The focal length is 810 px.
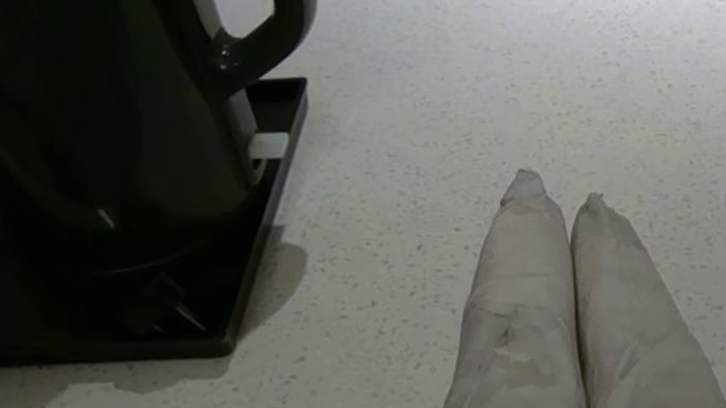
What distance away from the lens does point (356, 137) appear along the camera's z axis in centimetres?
51.1

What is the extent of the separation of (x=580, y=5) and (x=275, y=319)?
350 mm

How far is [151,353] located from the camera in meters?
0.389

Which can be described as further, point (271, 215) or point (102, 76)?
point (271, 215)

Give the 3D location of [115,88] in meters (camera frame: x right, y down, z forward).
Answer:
(-0.104, -0.048, 0.379)

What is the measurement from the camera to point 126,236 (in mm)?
419

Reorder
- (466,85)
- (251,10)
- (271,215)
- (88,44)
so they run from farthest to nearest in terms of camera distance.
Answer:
(251,10), (466,85), (271,215), (88,44)

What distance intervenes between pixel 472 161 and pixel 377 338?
0.464ft

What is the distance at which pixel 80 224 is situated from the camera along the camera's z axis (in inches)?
16.39

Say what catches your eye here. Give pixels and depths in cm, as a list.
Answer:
- kettle (53, 29): 36.0 cm

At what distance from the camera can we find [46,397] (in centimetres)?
39.1

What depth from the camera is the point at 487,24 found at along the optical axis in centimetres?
59.9

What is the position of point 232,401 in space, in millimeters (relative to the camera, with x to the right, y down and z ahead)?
(-56, 88, 366)

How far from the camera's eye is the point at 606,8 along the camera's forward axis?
0.592 metres

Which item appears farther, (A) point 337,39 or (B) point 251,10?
(B) point 251,10

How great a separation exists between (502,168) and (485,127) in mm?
43

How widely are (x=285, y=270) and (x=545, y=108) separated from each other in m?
0.195

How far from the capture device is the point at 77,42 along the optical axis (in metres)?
0.365
